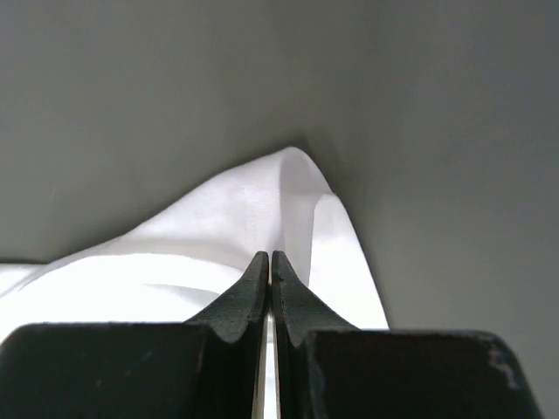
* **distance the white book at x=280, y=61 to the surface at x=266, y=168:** Not found.
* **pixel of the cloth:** x=218, y=218
